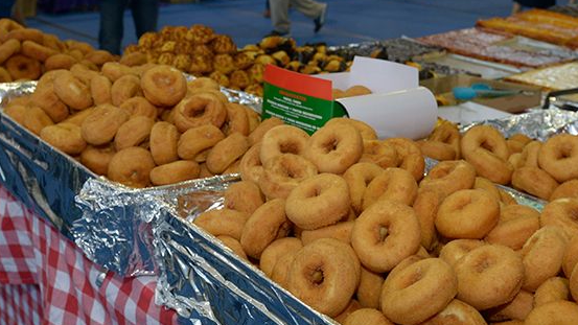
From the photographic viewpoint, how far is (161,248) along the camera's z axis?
5.08 ft

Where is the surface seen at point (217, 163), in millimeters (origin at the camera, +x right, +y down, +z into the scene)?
(-154, 1, 1889)

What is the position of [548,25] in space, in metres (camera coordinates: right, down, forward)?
(1.30, -0.68, 4.21)

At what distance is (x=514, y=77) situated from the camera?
335 cm

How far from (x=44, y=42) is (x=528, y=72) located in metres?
1.90

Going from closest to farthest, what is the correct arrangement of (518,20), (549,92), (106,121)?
1. (106,121)
2. (549,92)
3. (518,20)

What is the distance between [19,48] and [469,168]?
1.91 meters

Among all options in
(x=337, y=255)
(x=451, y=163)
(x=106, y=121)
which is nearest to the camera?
(x=337, y=255)

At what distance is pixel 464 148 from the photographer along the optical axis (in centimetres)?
194

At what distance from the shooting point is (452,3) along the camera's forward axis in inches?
467

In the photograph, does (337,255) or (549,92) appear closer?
(337,255)

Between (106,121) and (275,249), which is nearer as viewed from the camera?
(275,249)

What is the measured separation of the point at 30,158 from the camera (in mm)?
2029

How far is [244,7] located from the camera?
11.3 meters

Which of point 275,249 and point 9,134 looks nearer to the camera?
point 275,249

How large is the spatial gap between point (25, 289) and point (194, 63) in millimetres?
1205

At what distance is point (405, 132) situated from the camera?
2014 mm

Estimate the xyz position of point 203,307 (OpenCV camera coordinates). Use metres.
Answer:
(-0.14, 0.24, 1.44)

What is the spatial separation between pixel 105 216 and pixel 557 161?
3.04ft

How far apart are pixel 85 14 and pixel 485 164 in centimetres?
949

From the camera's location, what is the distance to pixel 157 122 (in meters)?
2.01

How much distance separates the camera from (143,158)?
190 centimetres

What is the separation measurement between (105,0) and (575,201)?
16.3 feet
